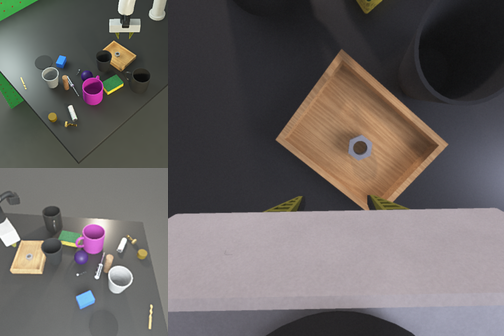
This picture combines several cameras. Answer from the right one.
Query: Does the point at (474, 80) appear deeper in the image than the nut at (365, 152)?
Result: no
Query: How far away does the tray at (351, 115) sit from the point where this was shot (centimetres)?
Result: 23.1 cm
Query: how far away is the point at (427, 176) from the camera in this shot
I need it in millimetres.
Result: 247 mm
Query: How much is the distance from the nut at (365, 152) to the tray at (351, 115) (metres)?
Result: 0.045 m
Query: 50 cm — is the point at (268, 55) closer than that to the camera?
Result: yes
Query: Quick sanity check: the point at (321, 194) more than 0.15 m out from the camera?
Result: yes
